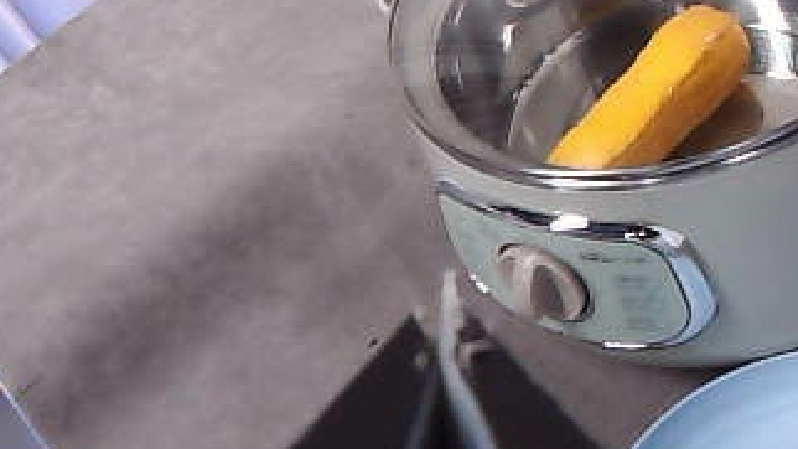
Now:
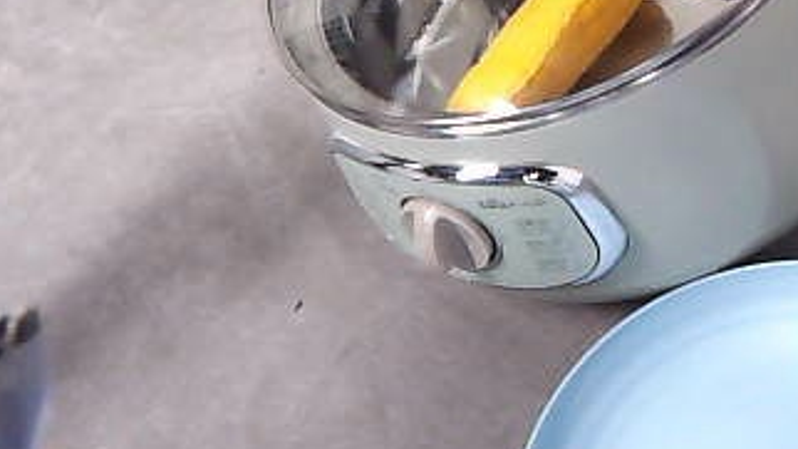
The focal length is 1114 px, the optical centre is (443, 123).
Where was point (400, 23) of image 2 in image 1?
[503, 76]
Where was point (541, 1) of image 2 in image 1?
[644, 72]
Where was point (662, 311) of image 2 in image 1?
[743, 381]
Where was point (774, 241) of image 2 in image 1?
out of view
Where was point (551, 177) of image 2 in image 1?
[653, 236]
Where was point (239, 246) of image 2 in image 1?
[317, 280]
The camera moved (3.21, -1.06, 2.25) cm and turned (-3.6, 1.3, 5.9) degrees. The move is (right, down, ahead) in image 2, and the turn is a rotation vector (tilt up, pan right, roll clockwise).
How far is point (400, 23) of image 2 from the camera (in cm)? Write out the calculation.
Match in image 1: (503, 76)
Lens distortion: small
Corrected for the turn = (503, 76) rotated by (3.6, -1.3, -5.9) degrees = (469, 1)
Shift in x = 469 - 400 = 69 px
Pixels from centre = 469 - 443 = 26 px
Depth = (focal length × move right - pixels from centre × move ahead) / shift = (1114 × 3.21 - 26 × 2.25) / 69 = (3575.94 - 58.5) / 69 = 3517.44 / 69 = 51.0 cm
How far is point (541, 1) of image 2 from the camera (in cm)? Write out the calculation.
Match in image 1: (644, 72)
Lens distortion: small
Corrected for the turn = (644, 72) rotated by (3.6, -1.3, -5.9) degrees = (609, -17)
Shift in x = 609 - 541 = 68 px
Pixels from centre = 609 - 443 = 166 px
Depth = (focal length × move right - pixels from centre × move ahead) / shift = (1114 × 3.21 - 166 × 2.25) / 68 = (3575.94 - 373.5) / 68 = 3202.44 / 68 = 47.1 cm
